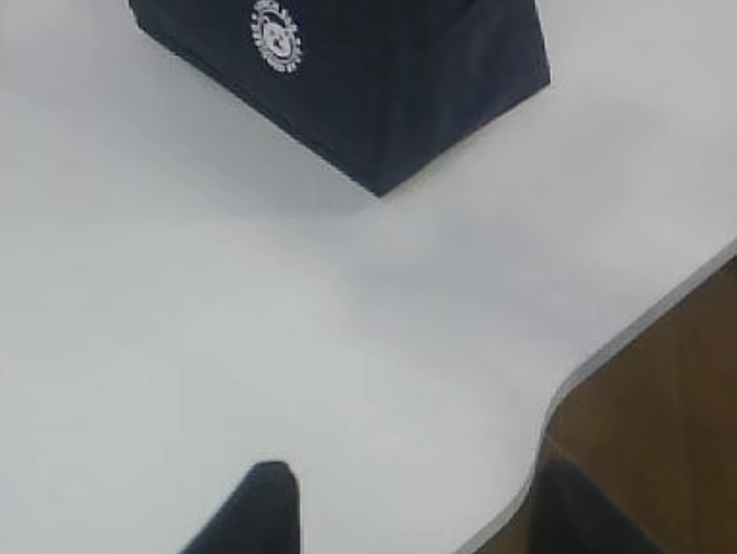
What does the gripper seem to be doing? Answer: approaching a dark item on a table
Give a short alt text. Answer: Dark fabric item with a logo on a white tabletop
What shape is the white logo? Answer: roughly round
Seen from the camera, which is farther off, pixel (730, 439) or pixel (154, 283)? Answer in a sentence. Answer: It would be pixel (730, 439).
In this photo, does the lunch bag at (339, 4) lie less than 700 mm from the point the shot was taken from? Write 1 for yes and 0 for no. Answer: 1
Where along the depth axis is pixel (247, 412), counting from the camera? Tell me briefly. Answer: Roughly 400 mm.
